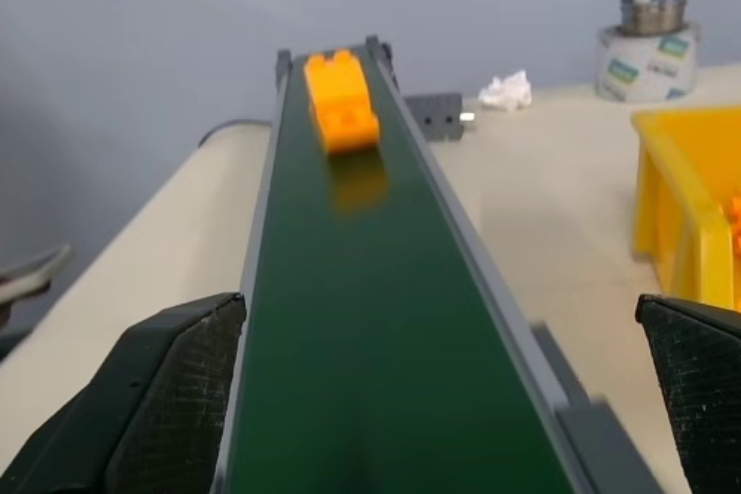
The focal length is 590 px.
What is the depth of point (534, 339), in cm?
17.3
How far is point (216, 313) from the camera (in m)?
0.09
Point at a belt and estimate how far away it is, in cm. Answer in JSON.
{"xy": [375, 381], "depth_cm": 15.9}
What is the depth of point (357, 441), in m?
0.14
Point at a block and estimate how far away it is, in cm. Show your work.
Pixel: (341, 101)
Edge pixels: (311, 110), (368, 93)
Size in the image = √((368 − 311)² + (110 − 93)²) = 59 px
Physical size ≈ 3.3 cm
Depth = focal length × physical size ÷ size in the image = 590 × 3.3 ÷ 59 = 33.0 cm
